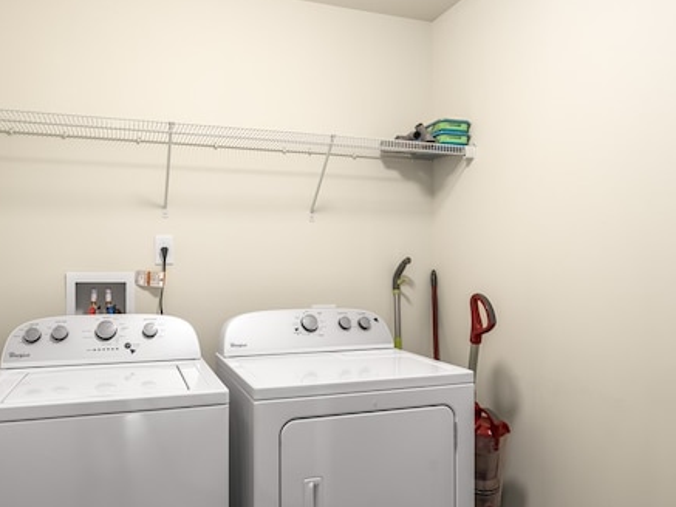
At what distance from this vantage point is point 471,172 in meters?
2.40

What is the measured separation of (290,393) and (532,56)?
1.62 metres

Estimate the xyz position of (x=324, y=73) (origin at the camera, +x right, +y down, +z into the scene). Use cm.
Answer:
(-8, -89, 248)

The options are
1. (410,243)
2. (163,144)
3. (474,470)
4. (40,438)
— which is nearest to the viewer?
(40,438)

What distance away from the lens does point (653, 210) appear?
161cm

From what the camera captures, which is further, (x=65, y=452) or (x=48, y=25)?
(x=48, y=25)

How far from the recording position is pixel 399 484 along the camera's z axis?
1.58 m

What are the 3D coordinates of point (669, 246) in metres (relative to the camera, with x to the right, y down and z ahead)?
(0.98, -0.02, 1.57)

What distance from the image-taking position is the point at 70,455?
1204 mm

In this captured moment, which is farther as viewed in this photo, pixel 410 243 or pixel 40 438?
pixel 410 243

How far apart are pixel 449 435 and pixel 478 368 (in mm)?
731

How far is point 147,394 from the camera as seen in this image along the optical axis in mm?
1304

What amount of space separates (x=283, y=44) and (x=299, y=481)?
1945mm

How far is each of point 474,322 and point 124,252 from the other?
1.51m

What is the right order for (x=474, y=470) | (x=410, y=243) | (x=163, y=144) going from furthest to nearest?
(x=410, y=243)
(x=163, y=144)
(x=474, y=470)

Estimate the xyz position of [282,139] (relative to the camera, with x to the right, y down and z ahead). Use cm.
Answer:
(-25, -50, 216)

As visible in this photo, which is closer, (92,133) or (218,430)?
(218,430)

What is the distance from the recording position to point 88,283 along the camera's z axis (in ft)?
6.59

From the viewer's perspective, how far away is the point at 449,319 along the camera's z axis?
2546mm

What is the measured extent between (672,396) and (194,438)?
55.4 inches

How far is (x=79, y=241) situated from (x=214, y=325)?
681 millimetres

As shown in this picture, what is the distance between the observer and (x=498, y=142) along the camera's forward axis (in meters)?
2.23

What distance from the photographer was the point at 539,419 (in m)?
2.00
